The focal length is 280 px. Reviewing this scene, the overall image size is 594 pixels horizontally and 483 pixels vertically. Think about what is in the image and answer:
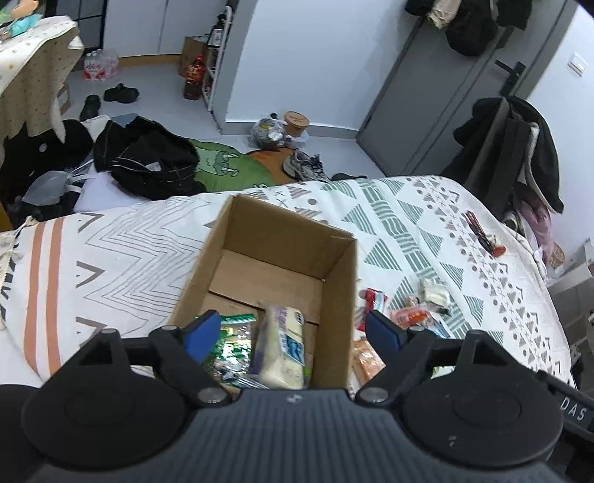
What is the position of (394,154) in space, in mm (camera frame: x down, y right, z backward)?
(-541, 578, -1453)

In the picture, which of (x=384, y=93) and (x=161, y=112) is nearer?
(x=161, y=112)

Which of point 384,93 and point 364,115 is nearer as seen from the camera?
point 384,93

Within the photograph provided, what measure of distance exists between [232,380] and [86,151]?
1136 mm

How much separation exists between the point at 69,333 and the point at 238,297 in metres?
0.204

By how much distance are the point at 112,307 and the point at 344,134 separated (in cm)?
163.7

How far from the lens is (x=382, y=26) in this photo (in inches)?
40.33

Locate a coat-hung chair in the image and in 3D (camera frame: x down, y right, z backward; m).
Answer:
(512, 149), at (-0.293, 0.648, -0.587)

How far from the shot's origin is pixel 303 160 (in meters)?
1.137

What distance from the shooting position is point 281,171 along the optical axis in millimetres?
1184

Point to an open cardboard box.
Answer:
(282, 238)

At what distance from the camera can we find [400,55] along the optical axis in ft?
3.958

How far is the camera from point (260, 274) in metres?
0.342

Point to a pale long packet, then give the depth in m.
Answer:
(284,346), 0.235 m

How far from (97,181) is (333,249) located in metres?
0.769

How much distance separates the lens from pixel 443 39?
0.954 metres

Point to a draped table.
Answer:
[33, 71]

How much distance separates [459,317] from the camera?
0.400 m

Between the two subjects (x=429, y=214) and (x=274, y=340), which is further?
(x=429, y=214)

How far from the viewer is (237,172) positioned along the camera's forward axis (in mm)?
1097

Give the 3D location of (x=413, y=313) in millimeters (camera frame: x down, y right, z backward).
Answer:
(88, 161, -341)

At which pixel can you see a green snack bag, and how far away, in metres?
[234,346], 0.252 metres
